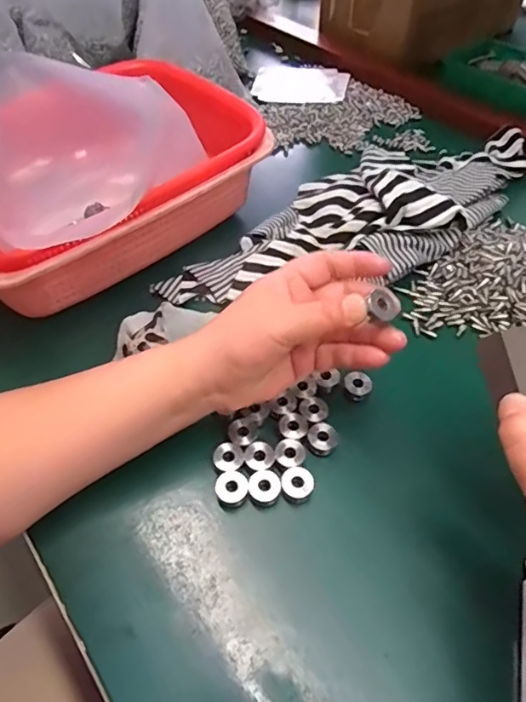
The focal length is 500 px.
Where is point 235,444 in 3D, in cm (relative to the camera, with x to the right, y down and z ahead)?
(-1.9, 6.0, 33.7)

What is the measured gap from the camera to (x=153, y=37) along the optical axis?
0.523m

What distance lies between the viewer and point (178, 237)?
0.437m

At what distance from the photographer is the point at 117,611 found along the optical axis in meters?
0.285

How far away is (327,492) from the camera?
36.4 cm

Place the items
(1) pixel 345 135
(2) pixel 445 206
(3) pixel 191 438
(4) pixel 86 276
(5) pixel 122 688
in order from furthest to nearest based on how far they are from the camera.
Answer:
(1) pixel 345 135, (2) pixel 445 206, (4) pixel 86 276, (3) pixel 191 438, (5) pixel 122 688

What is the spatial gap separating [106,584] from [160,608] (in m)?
0.034

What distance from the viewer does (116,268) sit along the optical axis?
411mm

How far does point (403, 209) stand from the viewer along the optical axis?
42.9cm

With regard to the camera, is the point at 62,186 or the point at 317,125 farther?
the point at 317,125

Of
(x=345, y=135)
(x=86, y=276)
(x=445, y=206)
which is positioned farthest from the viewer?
(x=345, y=135)

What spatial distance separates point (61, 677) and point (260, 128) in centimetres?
51.5

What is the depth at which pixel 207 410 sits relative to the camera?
1.030 feet

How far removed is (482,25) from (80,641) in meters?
0.884

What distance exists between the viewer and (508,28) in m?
0.770

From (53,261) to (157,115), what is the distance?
13.4 cm

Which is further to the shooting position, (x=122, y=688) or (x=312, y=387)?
(x=312, y=387)

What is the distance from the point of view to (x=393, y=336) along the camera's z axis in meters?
0.287

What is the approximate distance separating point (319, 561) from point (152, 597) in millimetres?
121

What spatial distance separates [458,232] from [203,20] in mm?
352

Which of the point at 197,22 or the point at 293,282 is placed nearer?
the point at 293,282

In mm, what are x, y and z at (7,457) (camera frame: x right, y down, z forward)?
(-141, 58, 277)

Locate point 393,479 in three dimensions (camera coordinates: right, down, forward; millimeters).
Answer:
(91, 89, 365)
